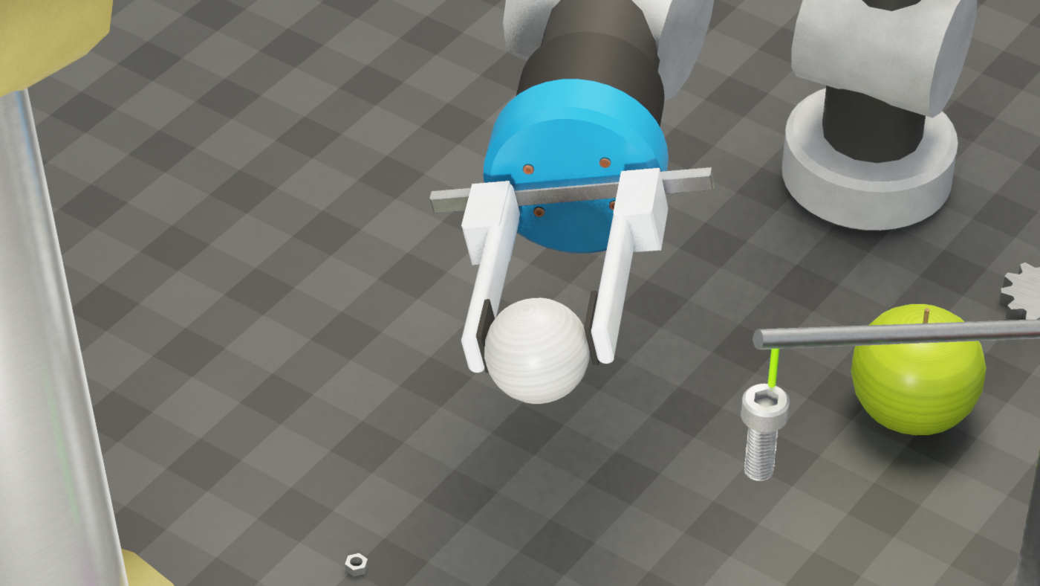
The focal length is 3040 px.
- Let me know whether the bolt @ (763, 427) is farther from the camera than 2 meters. Answer yes or no.
= no
- Find the depth of the nut @ (354, 561). I need it in m. No need to be exact.
= 1.5
- Tell me how far into the scene the spot at (221, 39) sits, measured from the camera. I need it in m. No need to be exact.
= 1.8
- Which one is less deep in the scene, the spot at (460, 356) or the ball @ (536, 350)?
= ball @ (536, 350)
- How far does the ball @ (536, 350) sit from the nut @ (354, 561) (m)? No need to be exact.
= 0.3
